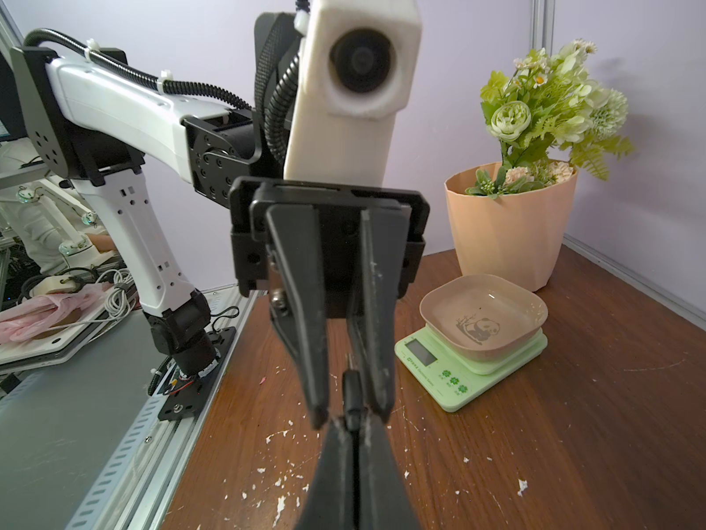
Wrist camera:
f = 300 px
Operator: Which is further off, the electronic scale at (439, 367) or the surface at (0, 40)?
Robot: the surface at (0, 40)
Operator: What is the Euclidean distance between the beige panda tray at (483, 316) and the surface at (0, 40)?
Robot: 0.985 m
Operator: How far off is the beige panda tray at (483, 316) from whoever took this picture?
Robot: 0.439 m
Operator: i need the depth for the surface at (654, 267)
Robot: 0.480 m
